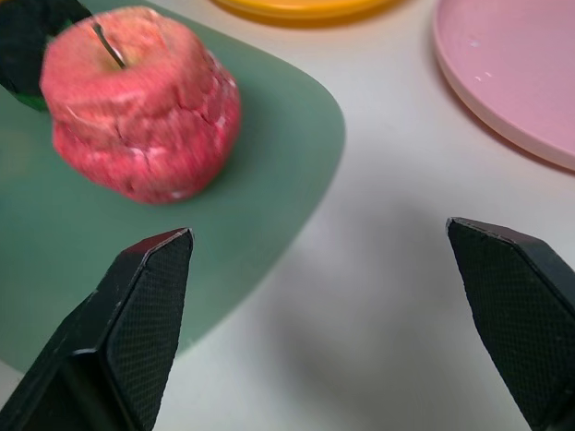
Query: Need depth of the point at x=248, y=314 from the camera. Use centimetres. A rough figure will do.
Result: approx. 15 centimetres
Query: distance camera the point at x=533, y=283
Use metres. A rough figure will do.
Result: approx. 0.07 metres
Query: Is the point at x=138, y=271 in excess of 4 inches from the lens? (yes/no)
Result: no
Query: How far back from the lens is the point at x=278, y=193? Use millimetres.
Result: approx. 176 millimetres
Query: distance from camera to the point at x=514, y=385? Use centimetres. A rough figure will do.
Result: approx. 7 centimetres
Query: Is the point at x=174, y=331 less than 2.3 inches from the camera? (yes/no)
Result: no
